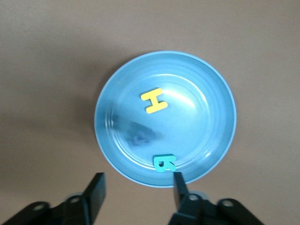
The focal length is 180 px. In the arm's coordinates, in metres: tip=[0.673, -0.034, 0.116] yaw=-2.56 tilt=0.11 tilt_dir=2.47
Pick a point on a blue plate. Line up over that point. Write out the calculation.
Blue plate: pixel (206, 112)
Going straight down, the gripper lands at: (140, 136)
Error right in the picture: about 0.099 m
Error up in the picture: about 0.034 m
Picture right, in the arm's axes = (cos(yaw), sin(yaw)) = (cos(-2.56), sin(-2.56)) = (-0.836, -0.549)
Picture up, in the arm's axes = (-sin(yaw), cos(yaw)) = (0.549, -0.836)
Move = error right * picture right + error up * picture up = 0.099 * (-0.836, -0.549) + 0.034 * (0.549, -0.836) = (-0.064, -0.083) m
Target = tip + move = (0.673, -0.034) + (-0.064, -0.083) = (0.609, -0.117) m
Length of the move = sqrt((-0.064)^2 + (-0.083)^2) = 0.105 m
Lined up to begin with (within 0.02 m)? 0.105 >= 0.02, so no
